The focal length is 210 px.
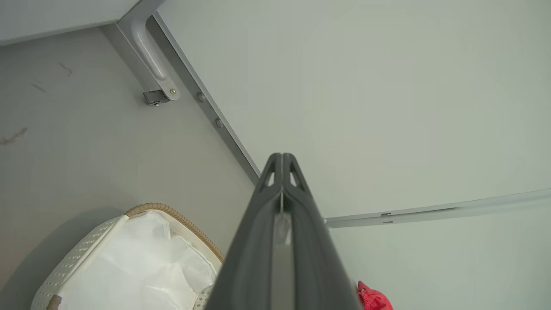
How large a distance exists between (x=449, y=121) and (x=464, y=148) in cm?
11.5

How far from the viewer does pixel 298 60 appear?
1.817 feet

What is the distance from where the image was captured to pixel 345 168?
2.390 feet

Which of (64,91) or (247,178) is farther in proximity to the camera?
(247,178)

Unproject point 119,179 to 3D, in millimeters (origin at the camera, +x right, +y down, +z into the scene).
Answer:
(-350, 75, 452)

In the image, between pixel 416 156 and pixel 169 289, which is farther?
pixel 416 156

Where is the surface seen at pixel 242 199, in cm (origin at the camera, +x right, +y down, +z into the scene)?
(-13.2, 20.9, 81.2)

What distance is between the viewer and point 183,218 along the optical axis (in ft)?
1.326

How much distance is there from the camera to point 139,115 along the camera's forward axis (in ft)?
1.742

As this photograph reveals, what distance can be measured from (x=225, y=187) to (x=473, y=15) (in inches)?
31.49

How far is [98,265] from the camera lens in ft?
1.090

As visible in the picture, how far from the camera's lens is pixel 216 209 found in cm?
68.2

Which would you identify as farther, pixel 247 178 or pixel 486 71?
pixel 247 178

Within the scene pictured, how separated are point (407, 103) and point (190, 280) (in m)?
0.696

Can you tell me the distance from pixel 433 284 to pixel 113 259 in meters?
1.380

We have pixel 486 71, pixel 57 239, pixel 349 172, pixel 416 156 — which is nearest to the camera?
pixel 57 239

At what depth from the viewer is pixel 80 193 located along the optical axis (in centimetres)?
38.4

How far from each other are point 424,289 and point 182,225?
1320mm

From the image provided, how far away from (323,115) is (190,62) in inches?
16.83

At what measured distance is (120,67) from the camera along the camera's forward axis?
1.686 feet

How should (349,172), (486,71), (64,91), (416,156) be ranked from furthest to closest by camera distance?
(349,172), (416,156), (486,71), (64,91)

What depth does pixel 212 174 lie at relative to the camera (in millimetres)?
711

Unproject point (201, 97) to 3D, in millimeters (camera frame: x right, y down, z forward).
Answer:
(-272, -177, 753)
